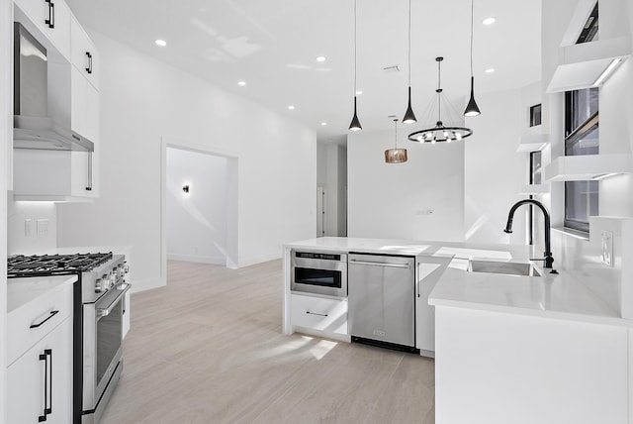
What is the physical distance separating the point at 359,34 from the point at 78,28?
309 cm

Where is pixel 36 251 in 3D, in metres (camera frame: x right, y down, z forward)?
(-2.20, 0.31, 2.67)

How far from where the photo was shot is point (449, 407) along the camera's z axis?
128 centimetres

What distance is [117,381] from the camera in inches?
86.4

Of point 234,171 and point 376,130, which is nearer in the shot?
point 234,171

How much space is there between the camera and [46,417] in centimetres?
143

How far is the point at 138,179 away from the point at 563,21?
15.8 ft

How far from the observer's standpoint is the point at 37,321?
4.42 ft

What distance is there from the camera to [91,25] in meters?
4.04

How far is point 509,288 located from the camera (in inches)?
55.7

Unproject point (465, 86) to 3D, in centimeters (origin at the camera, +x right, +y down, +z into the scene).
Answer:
(273, -229, 623)

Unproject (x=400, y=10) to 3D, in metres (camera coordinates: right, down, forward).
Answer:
(0.93, -2.24, 3.79)

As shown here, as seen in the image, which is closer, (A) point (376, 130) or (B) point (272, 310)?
(B) point (272, 310)

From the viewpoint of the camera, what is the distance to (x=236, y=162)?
6.51 m

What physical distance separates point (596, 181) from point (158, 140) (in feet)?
16.7

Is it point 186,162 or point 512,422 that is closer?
point 512,422

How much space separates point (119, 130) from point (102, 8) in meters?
1.40

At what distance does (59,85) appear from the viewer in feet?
7.19

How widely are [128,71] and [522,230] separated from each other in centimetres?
674

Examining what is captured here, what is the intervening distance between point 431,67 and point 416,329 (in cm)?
431

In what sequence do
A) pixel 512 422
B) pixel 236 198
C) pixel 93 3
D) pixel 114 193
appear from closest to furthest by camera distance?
pixel 512 422 < pixel 93 3 < pixel 114 193 < pixel 236 198

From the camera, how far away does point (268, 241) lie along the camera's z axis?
743 centimetres

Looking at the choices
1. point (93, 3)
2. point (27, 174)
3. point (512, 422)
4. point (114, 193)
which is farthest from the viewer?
point (114, 193)
